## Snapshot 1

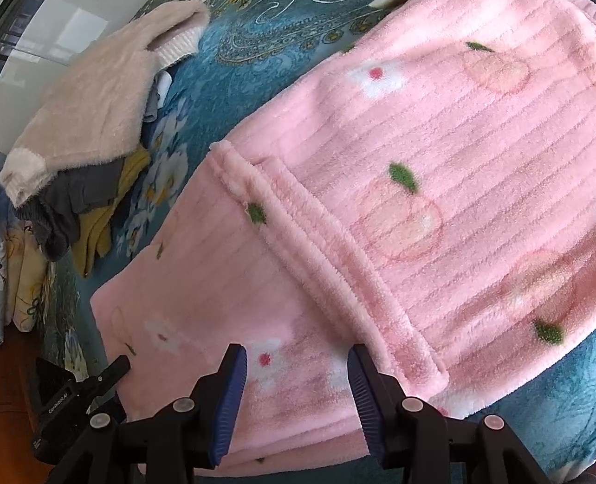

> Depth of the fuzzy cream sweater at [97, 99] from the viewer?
Roughly 260 millimeters
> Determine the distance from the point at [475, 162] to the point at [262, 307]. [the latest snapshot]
Roughly 136 millimeters
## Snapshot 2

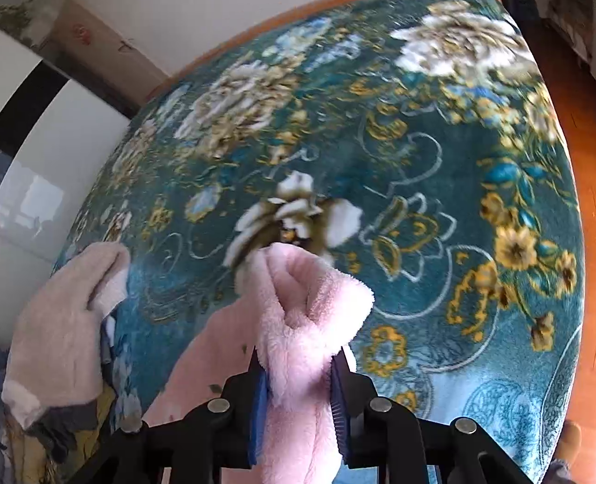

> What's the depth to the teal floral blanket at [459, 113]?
Roughly 252 millimeters
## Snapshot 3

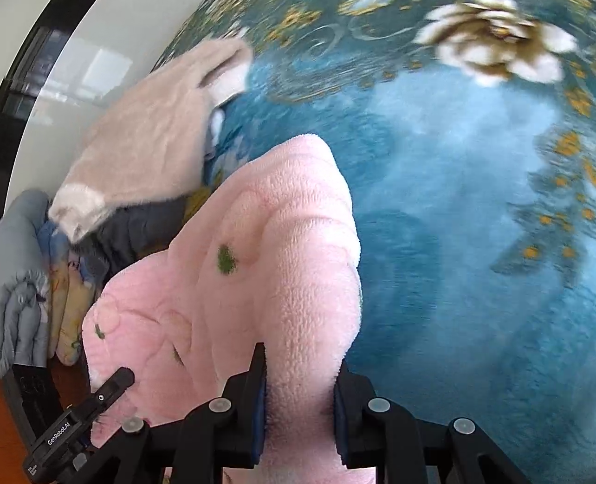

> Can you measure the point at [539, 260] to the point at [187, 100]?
Roughly 378 millimeters
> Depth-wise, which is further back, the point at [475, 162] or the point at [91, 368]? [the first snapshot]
The point at [91, 368]
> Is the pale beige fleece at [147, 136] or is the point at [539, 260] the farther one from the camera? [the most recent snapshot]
The pale beige fleece at [147, 136]
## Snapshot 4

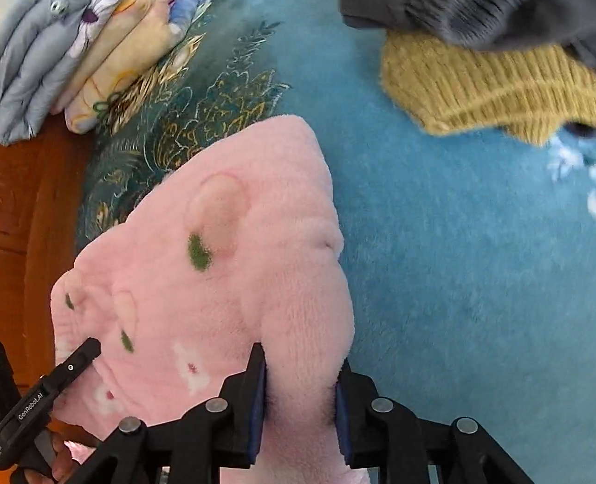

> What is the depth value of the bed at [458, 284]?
Roughly 139 millimeters
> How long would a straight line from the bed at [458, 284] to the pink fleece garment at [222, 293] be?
Roughly 125 millimeters
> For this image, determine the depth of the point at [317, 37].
Roughly 236 millimeters
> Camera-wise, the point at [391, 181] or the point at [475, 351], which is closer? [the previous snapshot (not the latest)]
The point at [475, 351]
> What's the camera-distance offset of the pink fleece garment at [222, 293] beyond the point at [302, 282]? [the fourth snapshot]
Roughly 24 millimeters
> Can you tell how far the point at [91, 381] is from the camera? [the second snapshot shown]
Roughly 308 millimeters
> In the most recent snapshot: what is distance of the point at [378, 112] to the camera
Roughly 185 millimeters
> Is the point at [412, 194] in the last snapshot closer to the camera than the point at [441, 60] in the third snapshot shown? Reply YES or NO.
YES
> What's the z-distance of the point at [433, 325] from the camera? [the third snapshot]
Roughly 164 millimeters
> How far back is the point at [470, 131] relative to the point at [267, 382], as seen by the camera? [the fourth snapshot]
Roughly 58 millimeters
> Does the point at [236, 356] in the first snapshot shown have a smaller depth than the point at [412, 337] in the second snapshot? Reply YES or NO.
YES
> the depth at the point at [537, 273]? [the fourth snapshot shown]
Roughly 117 millimeters
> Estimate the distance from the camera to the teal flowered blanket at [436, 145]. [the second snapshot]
Roughly 250 millimeters
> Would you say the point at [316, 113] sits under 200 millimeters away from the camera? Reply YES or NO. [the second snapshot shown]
NO
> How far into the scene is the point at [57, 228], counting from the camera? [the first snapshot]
Roughly 301 millimeters
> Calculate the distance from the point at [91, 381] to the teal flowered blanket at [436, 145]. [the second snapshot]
Roughly 541 millimeters
